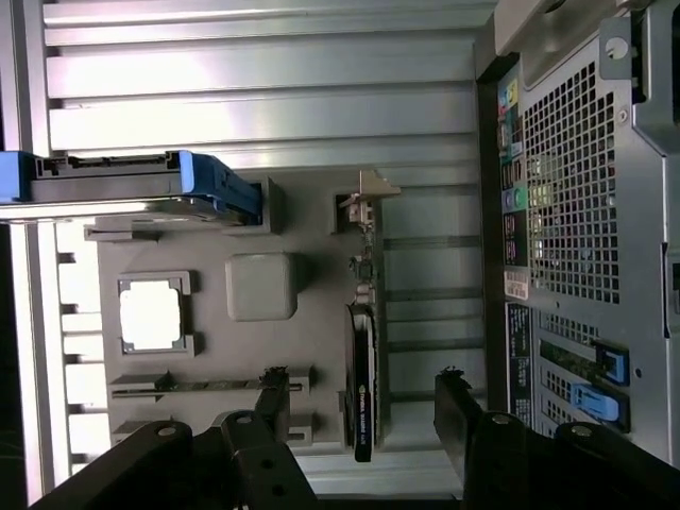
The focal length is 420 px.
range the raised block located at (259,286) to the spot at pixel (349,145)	177 mm
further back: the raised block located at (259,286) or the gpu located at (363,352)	the gpu
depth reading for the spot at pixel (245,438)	94 mm
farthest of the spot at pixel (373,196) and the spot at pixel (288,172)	the spot at pixel (288,172)
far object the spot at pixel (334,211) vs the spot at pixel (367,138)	the spot at pixel (367,138)
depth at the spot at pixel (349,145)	318 mm
